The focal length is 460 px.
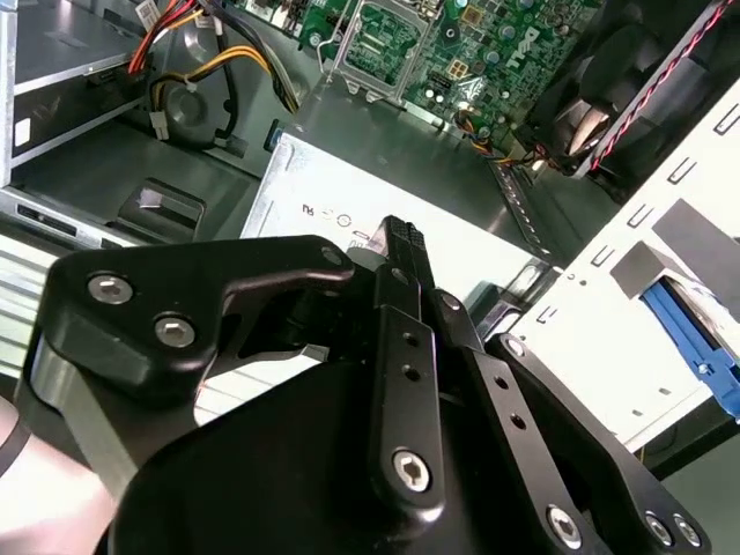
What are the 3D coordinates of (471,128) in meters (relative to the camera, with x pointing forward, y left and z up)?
(0.320, -0.072, 0.103)

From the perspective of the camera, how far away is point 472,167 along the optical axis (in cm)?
28.8

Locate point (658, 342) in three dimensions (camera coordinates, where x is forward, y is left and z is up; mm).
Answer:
(445, -285, -66)

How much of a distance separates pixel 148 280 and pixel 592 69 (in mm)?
225

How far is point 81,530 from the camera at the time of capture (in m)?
0.381

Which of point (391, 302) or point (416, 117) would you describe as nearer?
point (391, 302)

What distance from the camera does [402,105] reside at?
313mm

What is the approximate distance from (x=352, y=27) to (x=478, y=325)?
195mm

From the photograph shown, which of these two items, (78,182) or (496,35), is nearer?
(78,182)

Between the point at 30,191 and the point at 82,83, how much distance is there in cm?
6.3

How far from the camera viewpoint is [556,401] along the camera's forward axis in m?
0.102

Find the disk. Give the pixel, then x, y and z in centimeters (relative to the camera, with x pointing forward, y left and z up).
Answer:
[688, 337], at (31.3, -22.2, -4.3)

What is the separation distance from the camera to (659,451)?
69.41 inches

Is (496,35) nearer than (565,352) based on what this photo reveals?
Yes

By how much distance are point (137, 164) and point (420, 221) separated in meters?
0.204

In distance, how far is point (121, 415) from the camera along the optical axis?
2.58 inches

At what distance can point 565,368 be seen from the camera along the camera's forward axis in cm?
46.9

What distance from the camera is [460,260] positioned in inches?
8.71
